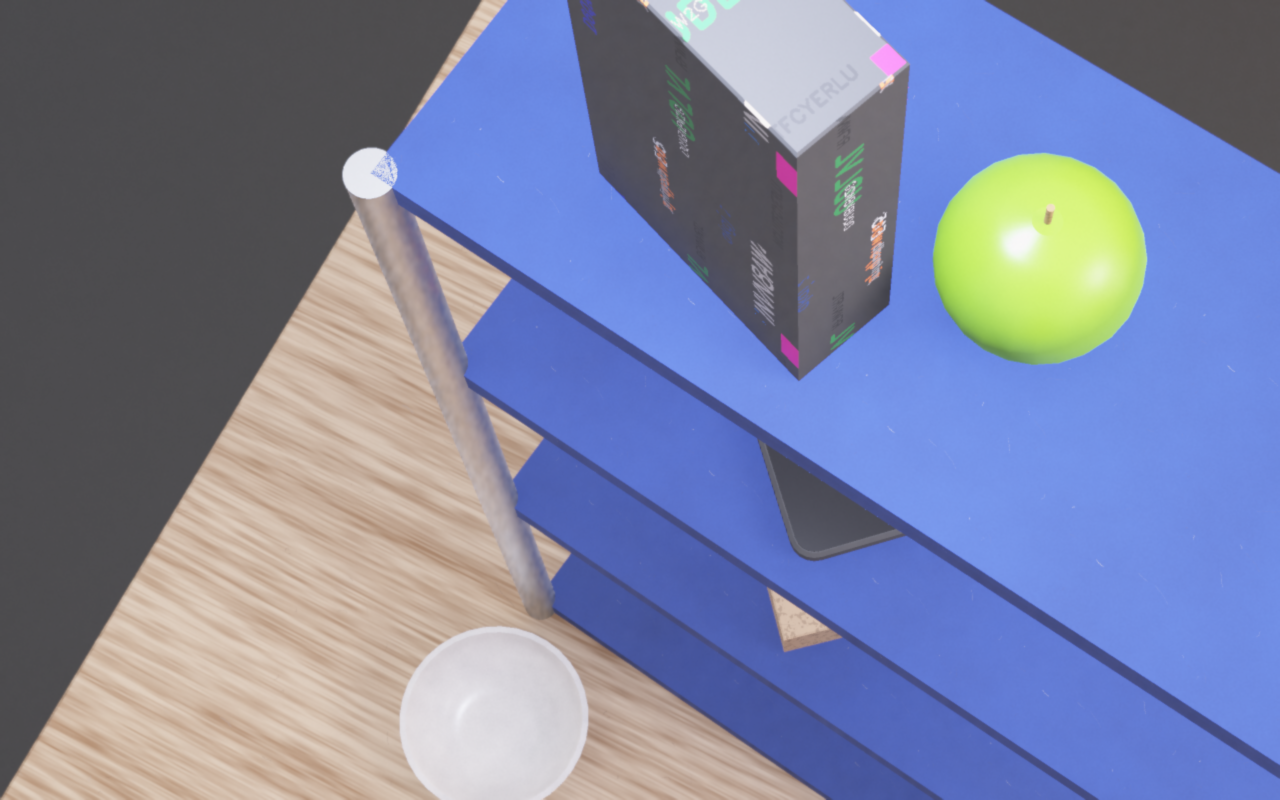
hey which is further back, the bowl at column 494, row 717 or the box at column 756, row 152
The bowl.
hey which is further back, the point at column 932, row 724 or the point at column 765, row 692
The point at column 765, row 692.
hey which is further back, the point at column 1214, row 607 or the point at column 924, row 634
The point at column 924, row 634.
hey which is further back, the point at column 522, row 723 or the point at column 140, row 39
The point at column 140, row 39.
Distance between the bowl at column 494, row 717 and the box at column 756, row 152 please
0.74 m.
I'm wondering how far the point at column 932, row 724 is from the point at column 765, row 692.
0.21 m.
